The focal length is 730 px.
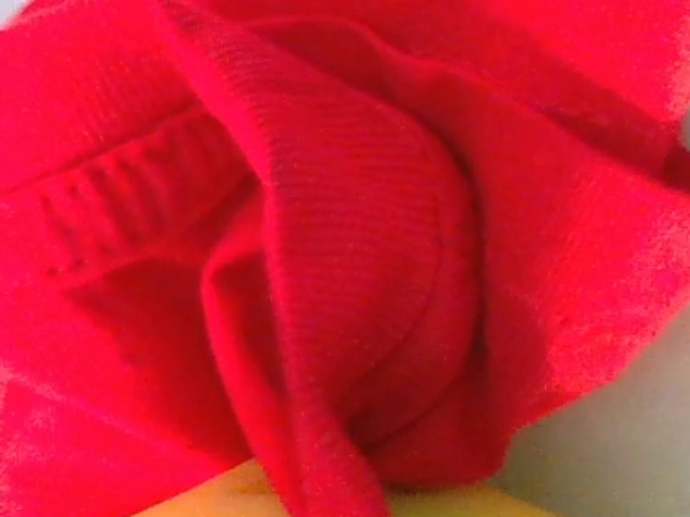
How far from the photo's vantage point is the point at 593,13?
0.072 m

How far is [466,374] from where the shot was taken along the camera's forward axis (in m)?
0.087

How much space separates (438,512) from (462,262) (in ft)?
0.090

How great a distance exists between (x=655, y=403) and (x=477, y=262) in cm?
2.4

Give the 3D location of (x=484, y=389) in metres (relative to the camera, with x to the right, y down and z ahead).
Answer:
(0.016, 0.015, 0.086)

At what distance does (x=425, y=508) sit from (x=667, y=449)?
2.5cm

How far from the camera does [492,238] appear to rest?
8.4cm

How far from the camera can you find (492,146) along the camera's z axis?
8.3cm

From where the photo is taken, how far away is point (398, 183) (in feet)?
0.271

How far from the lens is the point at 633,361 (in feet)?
0.251

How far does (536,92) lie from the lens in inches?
3.15

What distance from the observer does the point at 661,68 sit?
69 millimetres

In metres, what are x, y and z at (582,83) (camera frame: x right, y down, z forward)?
(0.025, -0.018, 0.075)

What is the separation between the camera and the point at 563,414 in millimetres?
83

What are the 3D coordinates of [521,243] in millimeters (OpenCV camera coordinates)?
(20, -2, 81)

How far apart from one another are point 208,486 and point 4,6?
0.130 m

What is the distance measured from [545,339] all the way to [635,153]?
0.072ft
